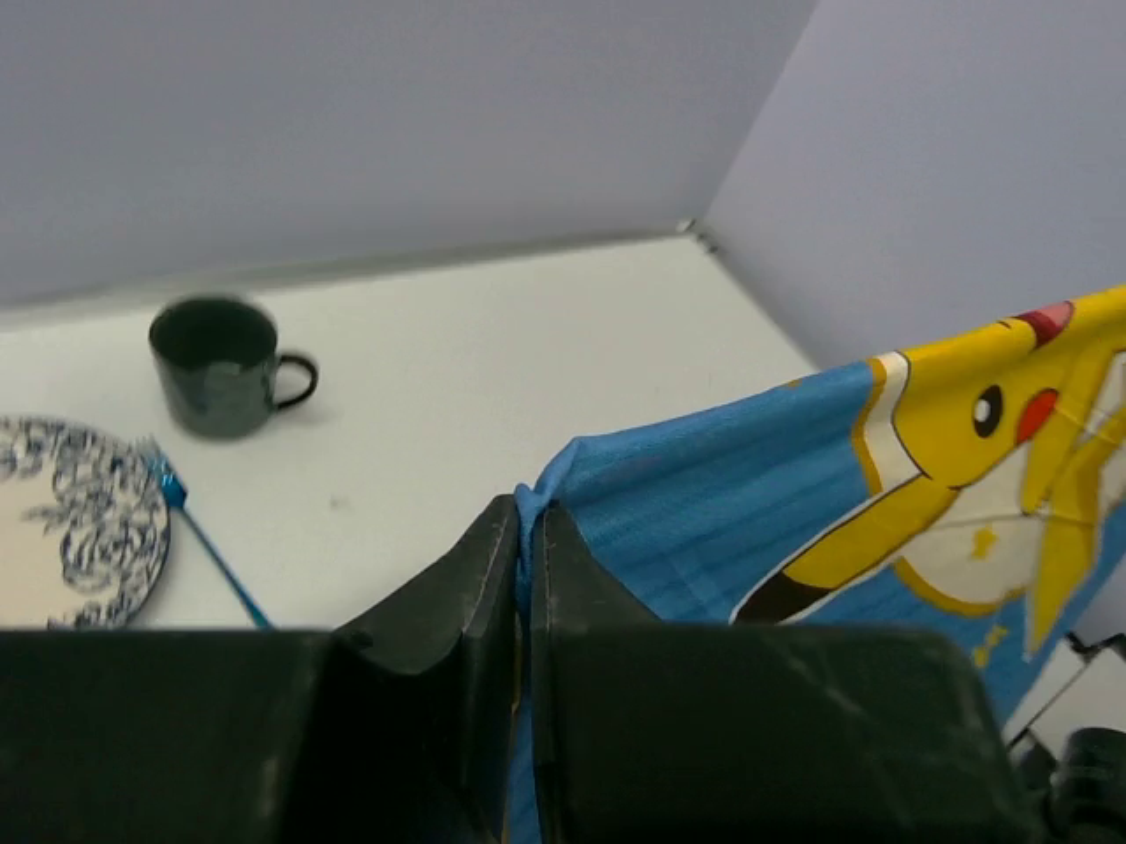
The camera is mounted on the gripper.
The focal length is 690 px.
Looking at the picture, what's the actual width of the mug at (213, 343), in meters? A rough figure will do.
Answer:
I'd estimate 0.10 m.
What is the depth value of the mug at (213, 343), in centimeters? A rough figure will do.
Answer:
It's 55 cm away.
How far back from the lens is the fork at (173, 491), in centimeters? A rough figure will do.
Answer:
I'd estimate 52 cm.
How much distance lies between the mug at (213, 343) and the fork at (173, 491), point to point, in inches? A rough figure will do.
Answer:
The distance is about 5 in.
